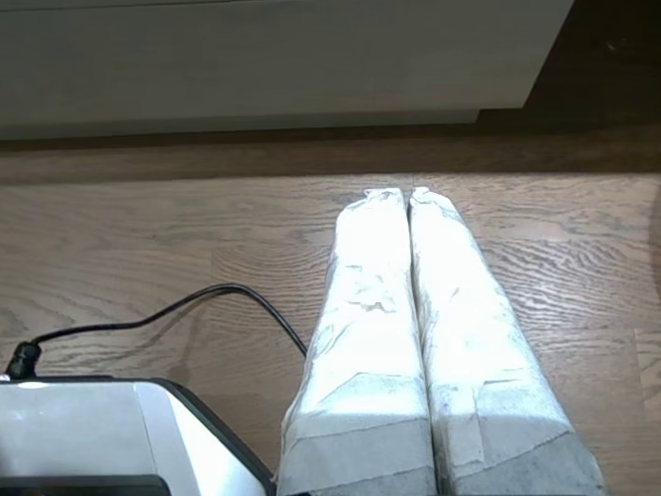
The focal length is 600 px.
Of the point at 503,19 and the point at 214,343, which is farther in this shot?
the point at 214,343

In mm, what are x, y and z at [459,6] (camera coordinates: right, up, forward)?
(138, 257, 635)

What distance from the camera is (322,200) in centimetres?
93.6

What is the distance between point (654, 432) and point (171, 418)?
0.642 metres

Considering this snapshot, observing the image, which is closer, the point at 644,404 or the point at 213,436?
the point at 213,436

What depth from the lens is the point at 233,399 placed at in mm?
865

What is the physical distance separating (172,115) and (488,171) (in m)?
0.485

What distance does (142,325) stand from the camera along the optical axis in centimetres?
90.5

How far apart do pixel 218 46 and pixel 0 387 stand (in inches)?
17.42

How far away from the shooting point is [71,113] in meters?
0.882

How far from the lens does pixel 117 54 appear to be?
2.377 ft

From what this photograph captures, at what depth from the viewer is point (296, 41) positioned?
0.701 meters

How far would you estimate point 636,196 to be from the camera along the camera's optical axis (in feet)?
2.932

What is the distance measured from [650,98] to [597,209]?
0.696ft

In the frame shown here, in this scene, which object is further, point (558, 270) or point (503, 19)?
point (558, 270)

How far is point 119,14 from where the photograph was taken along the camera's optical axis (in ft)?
2.136

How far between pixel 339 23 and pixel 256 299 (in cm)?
42.0

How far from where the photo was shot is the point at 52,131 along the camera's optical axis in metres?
0.956

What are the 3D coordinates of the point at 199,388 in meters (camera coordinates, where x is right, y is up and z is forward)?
(-0.187, -0.202, 0.871)

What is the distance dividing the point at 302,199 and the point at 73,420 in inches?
18.18

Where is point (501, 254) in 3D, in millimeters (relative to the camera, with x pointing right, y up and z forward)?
(256, -10, 886)
